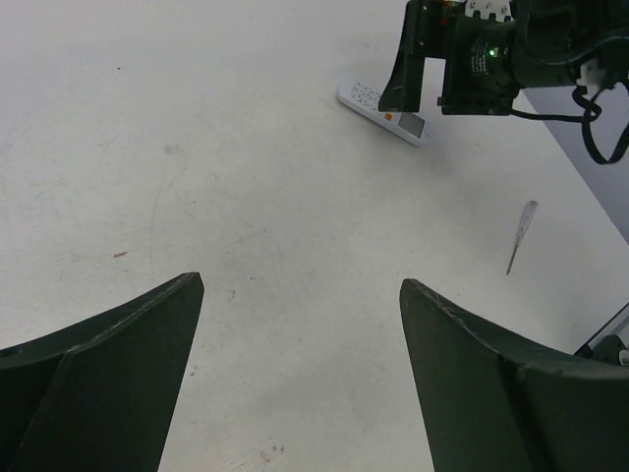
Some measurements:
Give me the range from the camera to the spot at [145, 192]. 395 mm.
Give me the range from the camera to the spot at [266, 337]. 385 mm.
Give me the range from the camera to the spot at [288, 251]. 426 mm.
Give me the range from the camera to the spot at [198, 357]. 357 mm.
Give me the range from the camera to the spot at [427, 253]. 489 mm.
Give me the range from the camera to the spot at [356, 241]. 460 mm.
